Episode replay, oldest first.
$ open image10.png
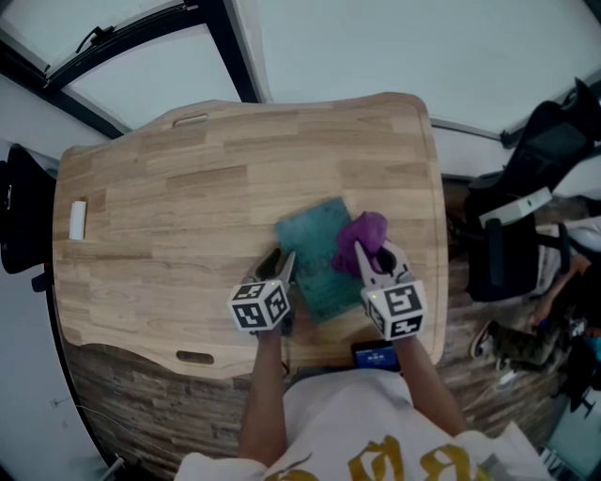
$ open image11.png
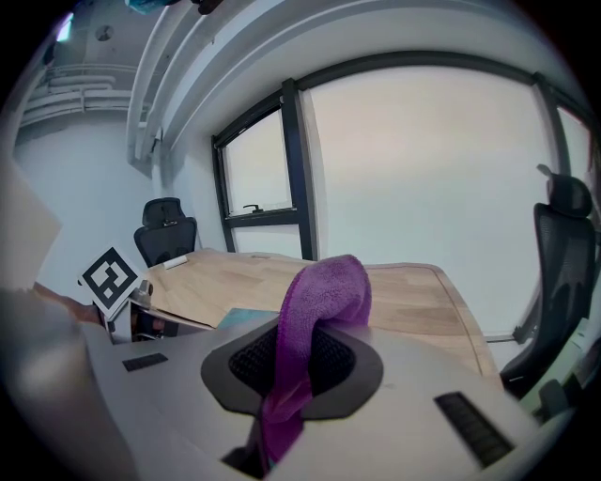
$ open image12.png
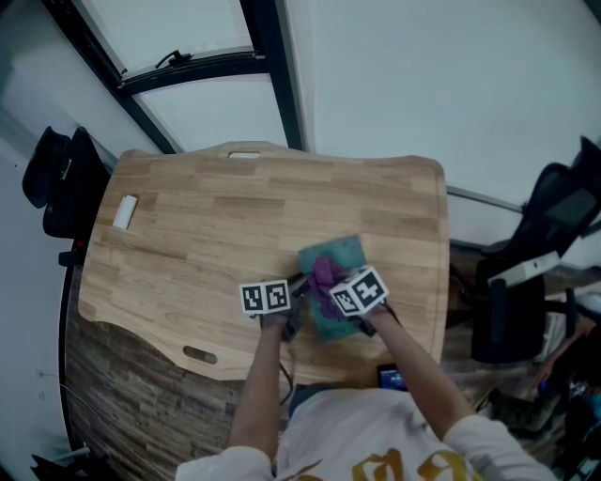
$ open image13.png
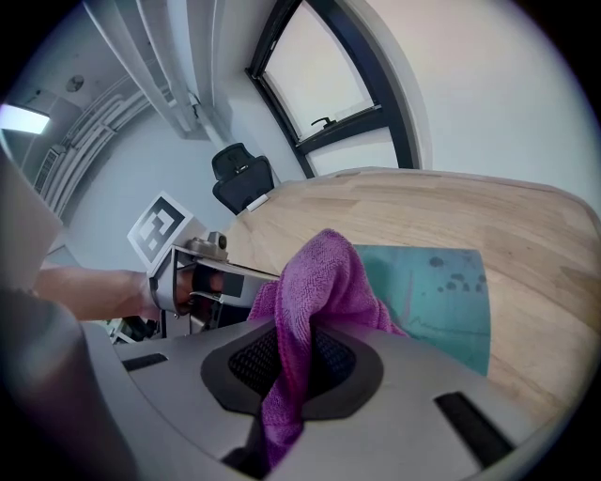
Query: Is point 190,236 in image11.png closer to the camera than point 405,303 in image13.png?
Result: No
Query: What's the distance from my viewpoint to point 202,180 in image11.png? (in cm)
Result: 108.0
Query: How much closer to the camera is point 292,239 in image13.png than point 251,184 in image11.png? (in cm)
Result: 76.0
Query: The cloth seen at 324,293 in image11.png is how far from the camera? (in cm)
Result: 8.8
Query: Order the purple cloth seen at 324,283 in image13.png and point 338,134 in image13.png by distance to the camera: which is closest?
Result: purple cloth seen at 324,283 in image13.png
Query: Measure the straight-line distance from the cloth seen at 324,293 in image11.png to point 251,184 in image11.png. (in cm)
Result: 118.4
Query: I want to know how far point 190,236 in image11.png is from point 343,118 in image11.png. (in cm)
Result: 136.6
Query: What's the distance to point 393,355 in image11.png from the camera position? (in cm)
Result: 4.7
